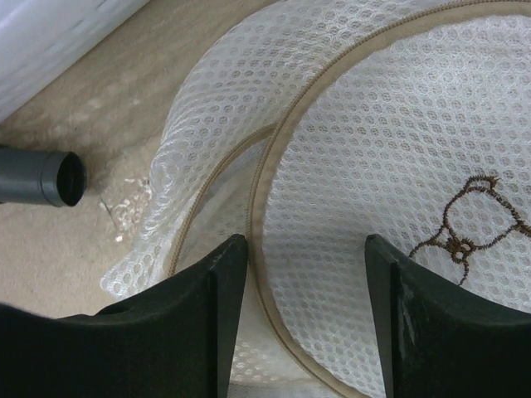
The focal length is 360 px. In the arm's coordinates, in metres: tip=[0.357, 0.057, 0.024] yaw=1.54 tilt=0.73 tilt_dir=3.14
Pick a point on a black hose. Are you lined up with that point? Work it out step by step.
Black hose: at (1, 174)
Spot straight below the gripper: (305, 241)
Gap right in the picture: about -0.115 m
Gap up in the picture: about 0.029 m
Picture right, in the arm's axes = (cos(yaw), sin(yaw)) = (cos(1.54), sin(1.54)) = (0.031, 1.000)
Picture up, in the arm's axes = (-sin(yaw), cos(yaw)) = (-1.000, 0.031)
Move = gap right * picture right + gap up * picture up = -0.115 * (0.031, 1.000) + 0.029 * (-1.000, 0.031) = (-0.033, -0.114) m
Goal = tip + move = (0.357, 0.057) + (-0.033, -0.114) = (0.324, -0.057) m
Length of the move = sqrt((-0.033)^2 + (-0.114)^2) = 0.119 m
Lined up (within 0.02 m)? 0.119 >= 0.02, so no
